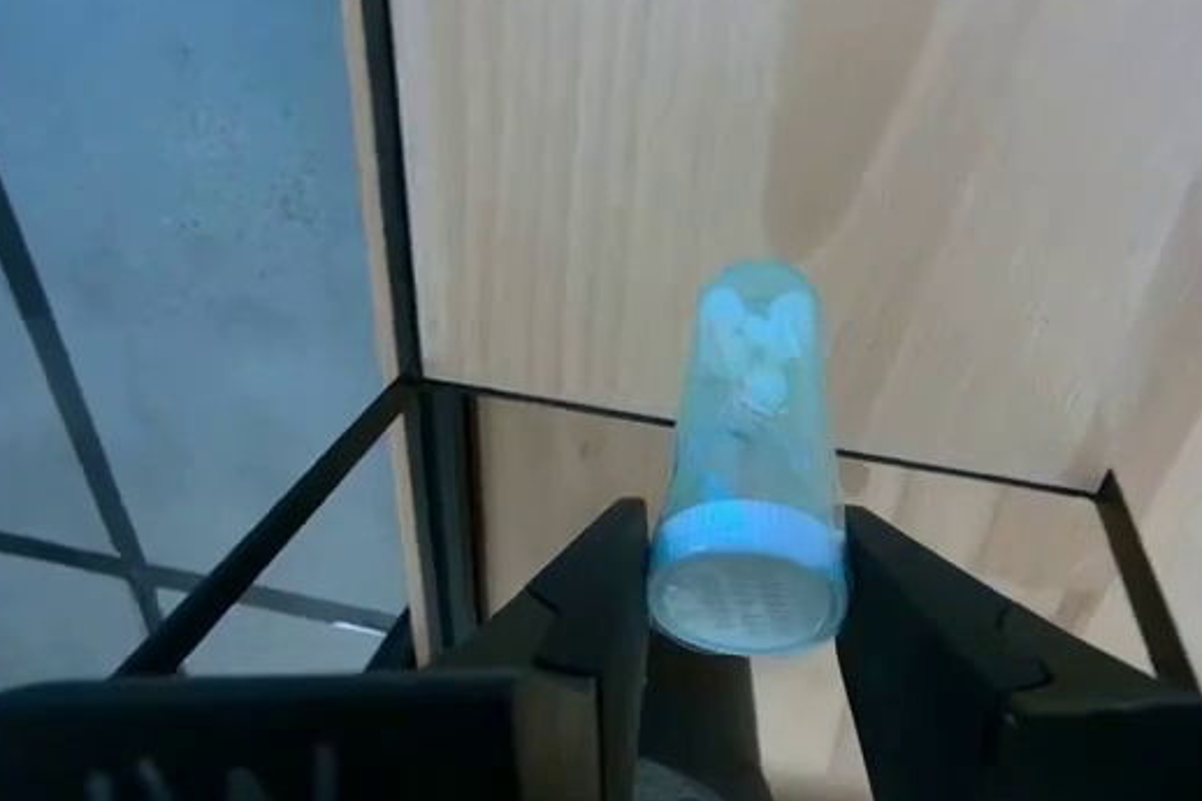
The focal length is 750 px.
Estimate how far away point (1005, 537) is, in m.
0.265
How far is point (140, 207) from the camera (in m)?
1.200
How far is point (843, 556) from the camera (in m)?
0.090
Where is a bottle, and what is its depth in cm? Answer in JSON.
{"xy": [748, 574], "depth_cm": 8.2}
